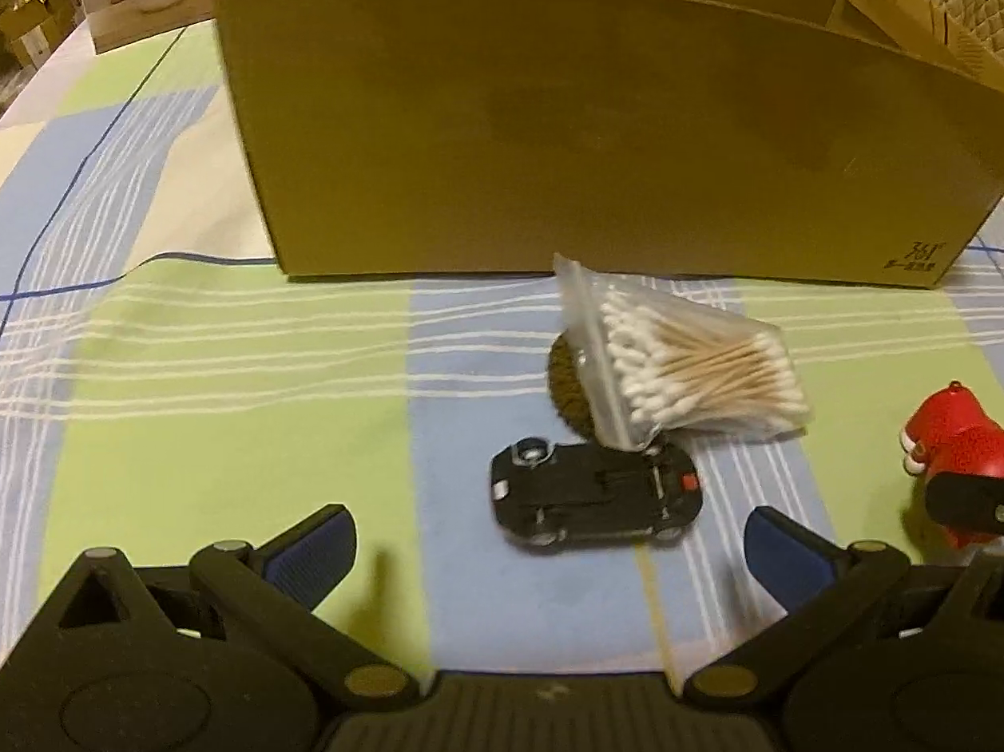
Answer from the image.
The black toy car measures 30mm across.
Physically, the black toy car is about 65mm in length.
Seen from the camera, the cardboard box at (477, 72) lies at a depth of 163mm.
